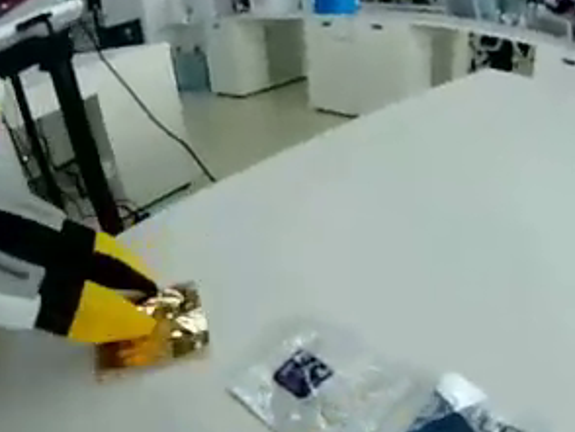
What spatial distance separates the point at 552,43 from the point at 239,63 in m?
2.485

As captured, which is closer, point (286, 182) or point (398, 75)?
point (286, 182)

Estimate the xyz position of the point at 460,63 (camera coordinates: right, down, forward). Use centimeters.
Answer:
(137.3, -124.5, 290.8)

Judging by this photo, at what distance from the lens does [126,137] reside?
69.36 inches

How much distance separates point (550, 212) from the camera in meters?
0.295

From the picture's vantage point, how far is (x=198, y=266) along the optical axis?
26.3 centimetres

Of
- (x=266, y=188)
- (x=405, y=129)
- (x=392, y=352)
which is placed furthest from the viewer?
(x=405, y=129)

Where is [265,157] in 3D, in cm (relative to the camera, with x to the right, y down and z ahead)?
(-12.5, -33.7, 232.5)

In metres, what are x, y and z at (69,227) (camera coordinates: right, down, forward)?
(-0.126, 0.004, 0.214)

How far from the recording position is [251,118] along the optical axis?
3003 millimetres

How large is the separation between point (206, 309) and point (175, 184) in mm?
1896

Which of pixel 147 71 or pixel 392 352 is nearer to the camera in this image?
pixel 392 352

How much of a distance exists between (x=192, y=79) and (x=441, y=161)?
393.4cm

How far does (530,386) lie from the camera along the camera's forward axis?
0.161 metres

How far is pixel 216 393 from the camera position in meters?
0.176

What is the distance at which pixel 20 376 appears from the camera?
0.604ft

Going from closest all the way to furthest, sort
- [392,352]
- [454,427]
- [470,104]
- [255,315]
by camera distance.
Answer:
[454,427] < [392,352] < [255,315] < [470,104]

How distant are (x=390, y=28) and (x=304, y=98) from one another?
116.4cm

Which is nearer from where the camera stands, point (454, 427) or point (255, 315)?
point (454, 427)

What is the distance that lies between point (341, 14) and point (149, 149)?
1.675 metres

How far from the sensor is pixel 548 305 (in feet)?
0.673

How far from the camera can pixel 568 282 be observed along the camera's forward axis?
0.220m

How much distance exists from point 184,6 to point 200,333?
13.846 feet
